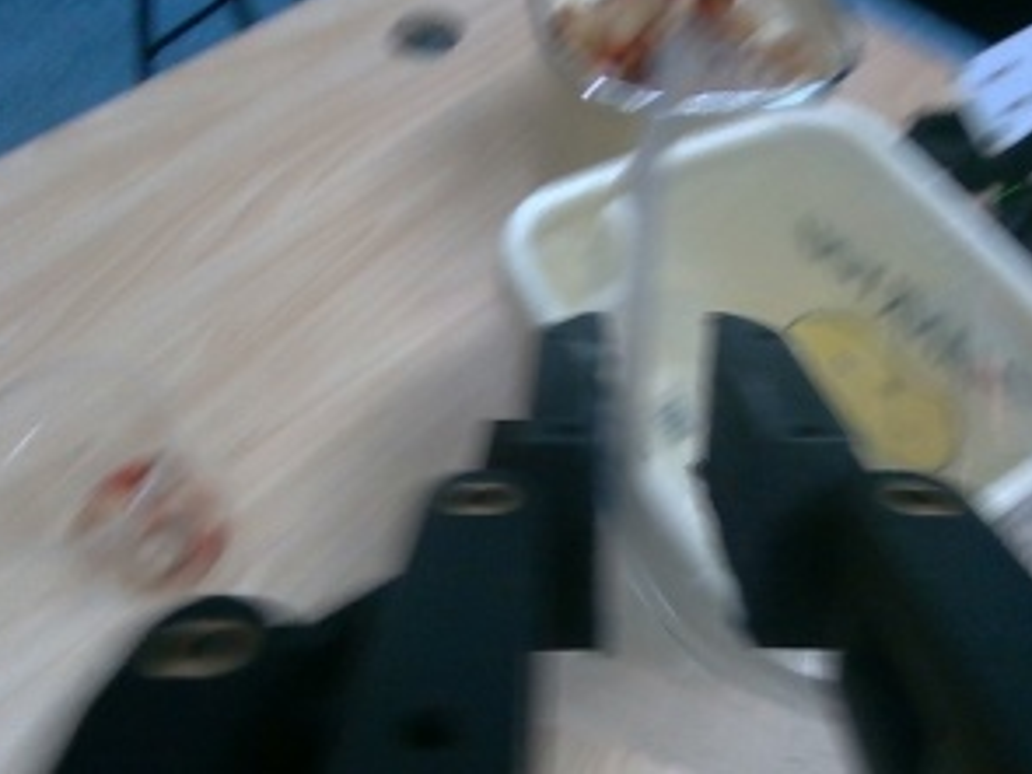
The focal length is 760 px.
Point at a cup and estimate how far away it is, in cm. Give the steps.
Position in the image: (71, 478)
Edge pixels: (72, 550), (126, 369)
Size in the image = sqrt((126 - 72)**2 + (550 - 369)**2) = 189 px
Physical size ~ 8.9 cm
Distance = focal length * physical size / size in the image = 760 * 8.9 / 189 = 35.8 cm
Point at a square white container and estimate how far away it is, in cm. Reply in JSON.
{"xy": [816, 222], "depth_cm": 32.0}
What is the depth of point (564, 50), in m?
0.328
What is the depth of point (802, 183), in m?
0.310
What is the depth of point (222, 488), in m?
0.344
